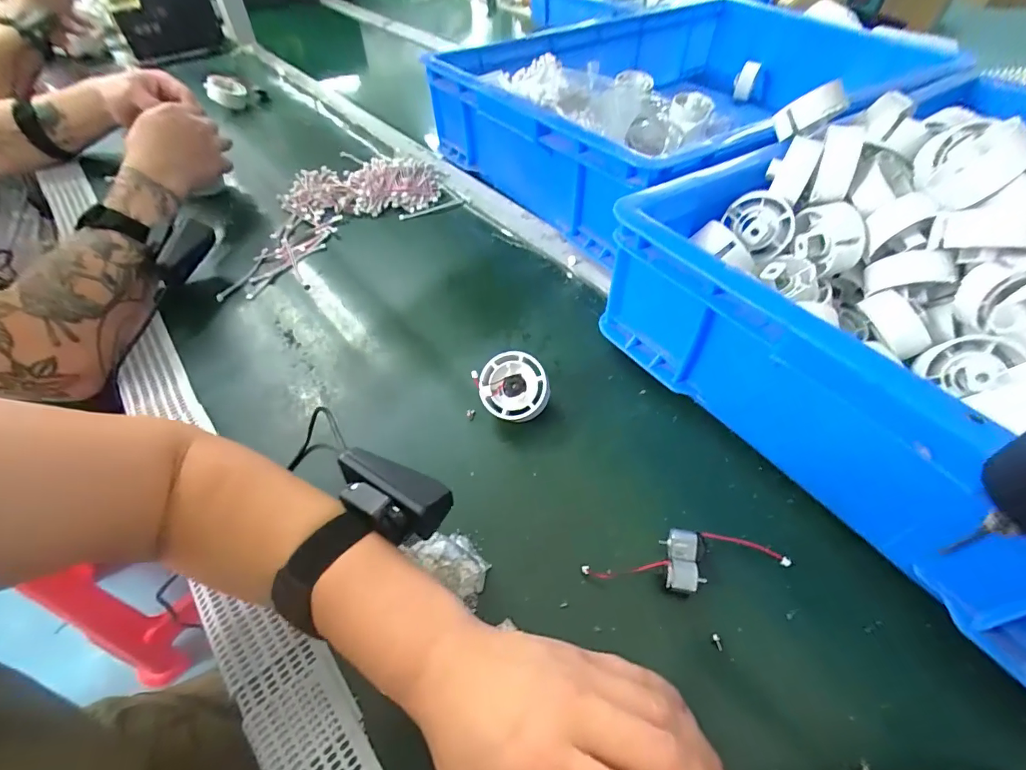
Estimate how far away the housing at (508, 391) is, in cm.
38.2
